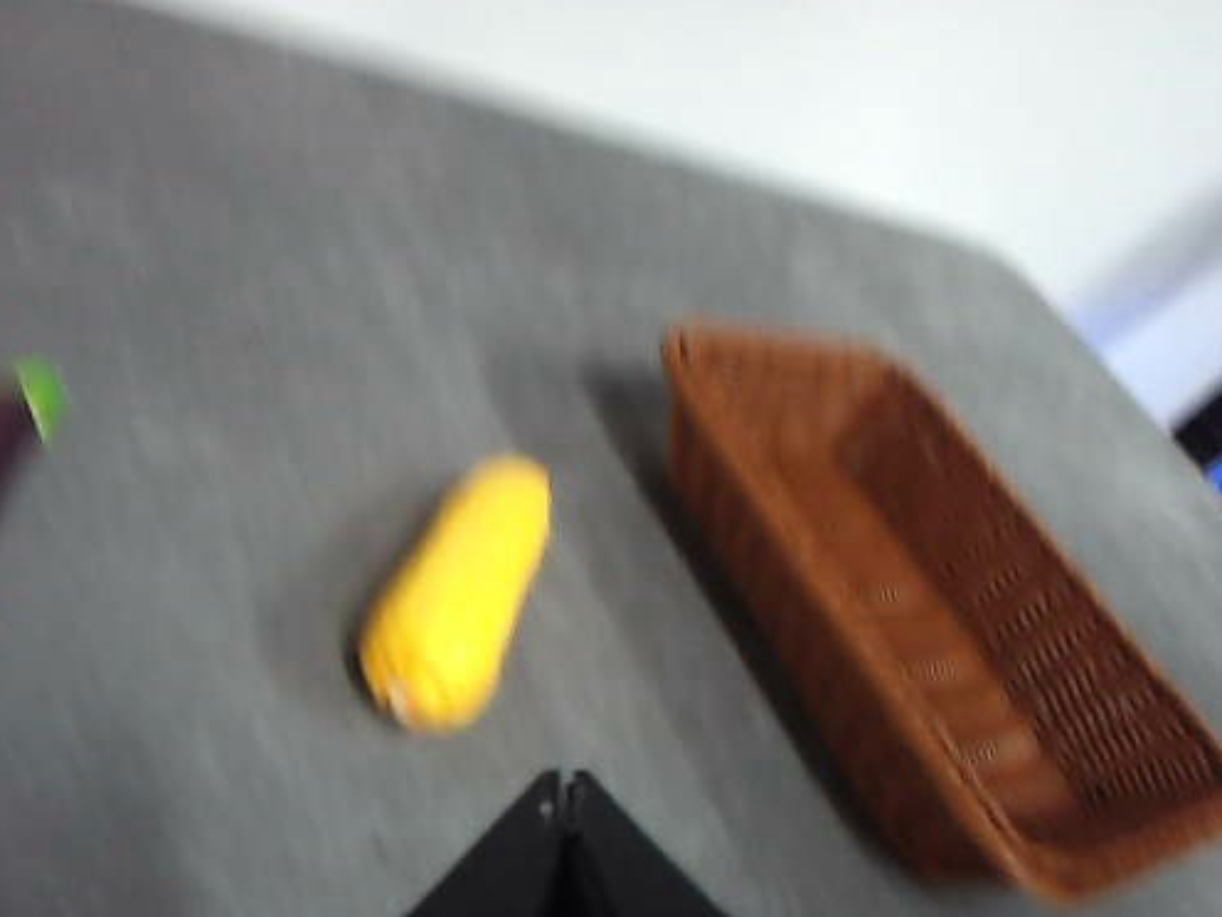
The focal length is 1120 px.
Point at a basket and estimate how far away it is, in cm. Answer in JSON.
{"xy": [1001, 728], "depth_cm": 55.0}
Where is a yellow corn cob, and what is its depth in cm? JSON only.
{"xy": [437, 632], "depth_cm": 36.0}
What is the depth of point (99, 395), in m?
0.401
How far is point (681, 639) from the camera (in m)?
0.473
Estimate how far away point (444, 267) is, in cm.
57.4
